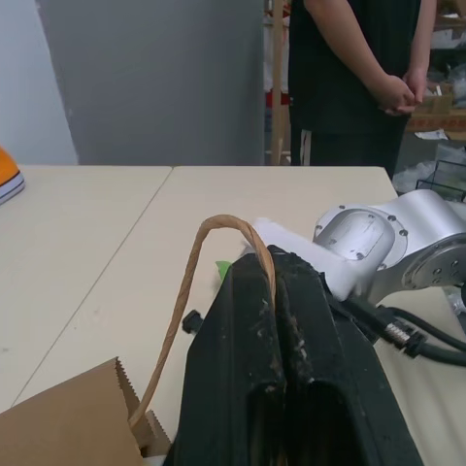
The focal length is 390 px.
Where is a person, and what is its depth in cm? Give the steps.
Pixel: (352, 79)
Edges: (289, 85), (426, 88)
Apparent size = sqrt((426 - 289)**2 + (88 - 85)**2) = 137 px
Real size ~ 32.4 cm
Distance from the camera = focal length * real size / apparent size = 390 * 32.4 / 137 = 92.2 cm
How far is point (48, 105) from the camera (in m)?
0.898
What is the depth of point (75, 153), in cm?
102.2
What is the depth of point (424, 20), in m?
0.878
